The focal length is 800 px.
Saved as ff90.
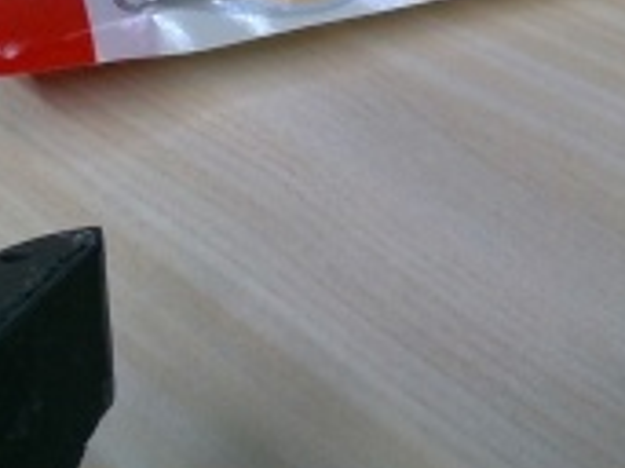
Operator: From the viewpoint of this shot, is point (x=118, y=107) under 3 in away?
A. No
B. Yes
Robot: A
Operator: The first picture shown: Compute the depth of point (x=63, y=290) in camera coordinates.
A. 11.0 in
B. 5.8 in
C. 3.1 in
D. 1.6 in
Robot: C
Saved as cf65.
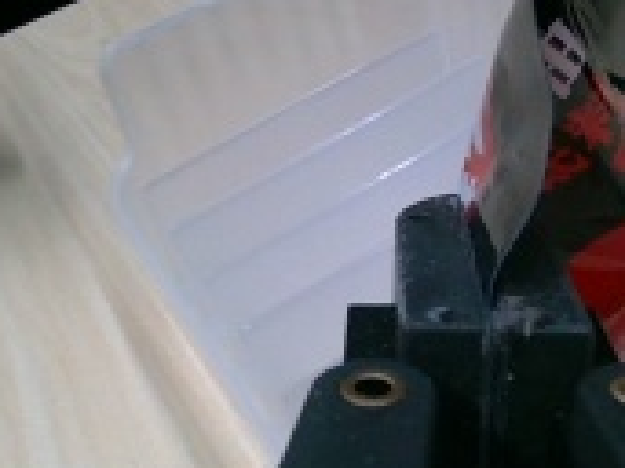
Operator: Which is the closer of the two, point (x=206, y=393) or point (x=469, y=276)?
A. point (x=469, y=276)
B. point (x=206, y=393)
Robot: A
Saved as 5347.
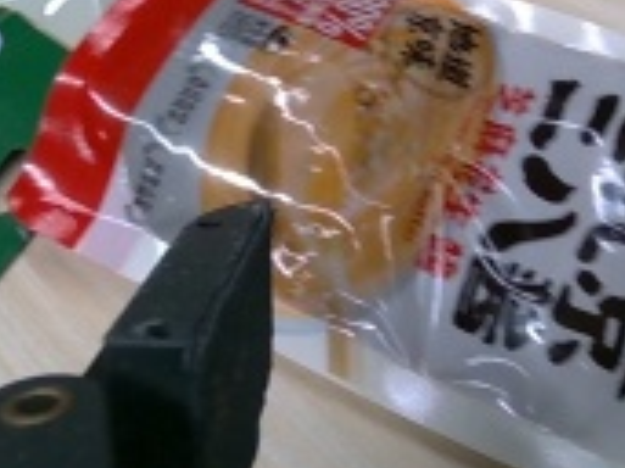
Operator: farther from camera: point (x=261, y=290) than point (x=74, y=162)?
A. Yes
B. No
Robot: B
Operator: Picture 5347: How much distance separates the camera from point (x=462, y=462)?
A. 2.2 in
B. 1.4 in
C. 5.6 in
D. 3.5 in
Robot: C
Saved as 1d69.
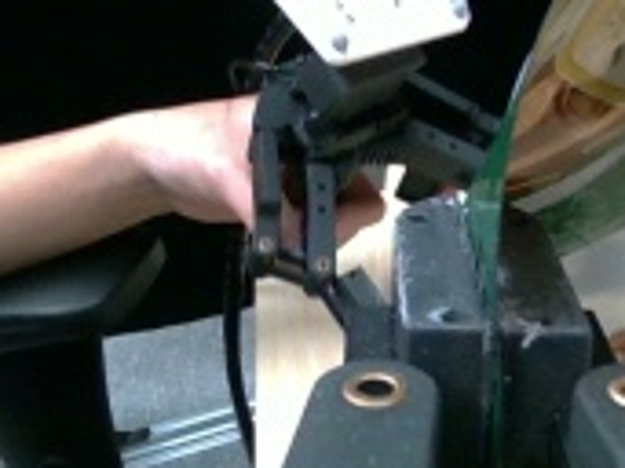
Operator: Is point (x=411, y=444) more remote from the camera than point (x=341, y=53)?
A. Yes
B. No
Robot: B
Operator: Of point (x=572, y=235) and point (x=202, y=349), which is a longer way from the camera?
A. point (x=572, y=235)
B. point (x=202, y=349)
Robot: B
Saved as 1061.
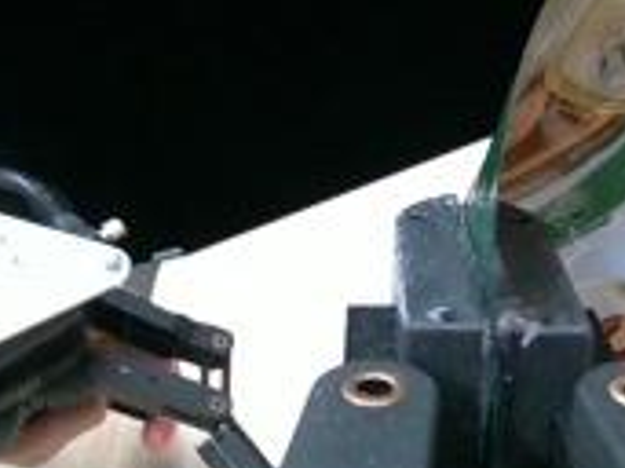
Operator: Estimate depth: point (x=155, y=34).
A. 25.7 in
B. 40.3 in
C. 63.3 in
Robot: B
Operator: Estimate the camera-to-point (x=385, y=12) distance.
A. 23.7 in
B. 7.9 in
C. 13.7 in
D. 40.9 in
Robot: D
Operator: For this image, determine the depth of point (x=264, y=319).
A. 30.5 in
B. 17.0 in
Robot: B
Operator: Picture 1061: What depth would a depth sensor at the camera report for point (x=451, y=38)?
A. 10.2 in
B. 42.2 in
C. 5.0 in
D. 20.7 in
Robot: B
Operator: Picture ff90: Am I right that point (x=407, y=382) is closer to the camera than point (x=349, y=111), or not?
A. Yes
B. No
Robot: A
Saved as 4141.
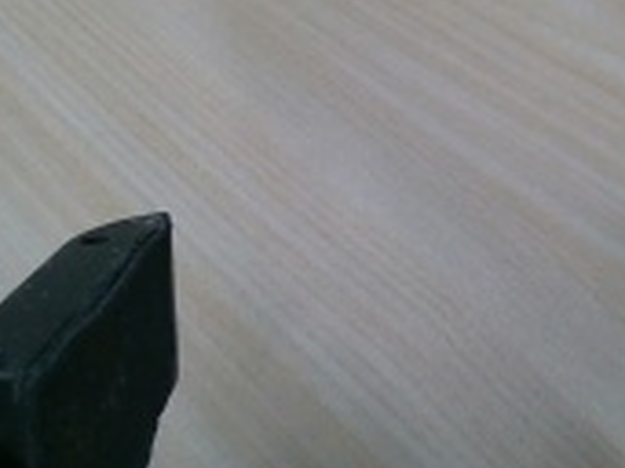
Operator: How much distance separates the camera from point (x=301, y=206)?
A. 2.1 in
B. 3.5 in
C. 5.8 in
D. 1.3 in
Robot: C
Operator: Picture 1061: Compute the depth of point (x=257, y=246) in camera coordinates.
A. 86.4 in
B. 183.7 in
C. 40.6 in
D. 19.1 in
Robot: D
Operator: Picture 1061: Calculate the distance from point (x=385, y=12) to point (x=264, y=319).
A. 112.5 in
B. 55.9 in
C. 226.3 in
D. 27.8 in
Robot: D
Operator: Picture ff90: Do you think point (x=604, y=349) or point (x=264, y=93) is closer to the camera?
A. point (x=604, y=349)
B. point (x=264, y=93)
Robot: A
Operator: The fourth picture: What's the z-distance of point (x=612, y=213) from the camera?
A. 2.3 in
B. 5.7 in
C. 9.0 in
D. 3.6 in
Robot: B
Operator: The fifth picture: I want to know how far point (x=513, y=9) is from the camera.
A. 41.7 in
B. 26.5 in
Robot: A
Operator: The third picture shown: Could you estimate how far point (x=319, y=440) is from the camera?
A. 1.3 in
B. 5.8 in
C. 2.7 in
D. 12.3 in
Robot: B
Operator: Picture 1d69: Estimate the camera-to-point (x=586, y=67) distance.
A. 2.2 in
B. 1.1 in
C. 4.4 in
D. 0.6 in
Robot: C
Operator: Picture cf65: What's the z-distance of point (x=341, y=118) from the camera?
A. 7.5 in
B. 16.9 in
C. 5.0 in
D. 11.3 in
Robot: D
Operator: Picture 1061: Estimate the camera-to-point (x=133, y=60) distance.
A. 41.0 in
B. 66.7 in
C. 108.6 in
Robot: A
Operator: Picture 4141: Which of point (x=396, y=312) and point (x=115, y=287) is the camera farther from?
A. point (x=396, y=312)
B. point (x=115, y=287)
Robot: A
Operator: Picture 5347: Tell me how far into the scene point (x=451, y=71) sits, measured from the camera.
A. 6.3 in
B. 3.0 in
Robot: A
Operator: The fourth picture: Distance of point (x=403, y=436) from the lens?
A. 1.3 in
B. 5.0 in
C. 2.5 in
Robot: C
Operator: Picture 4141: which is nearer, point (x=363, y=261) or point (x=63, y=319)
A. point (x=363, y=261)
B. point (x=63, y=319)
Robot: B
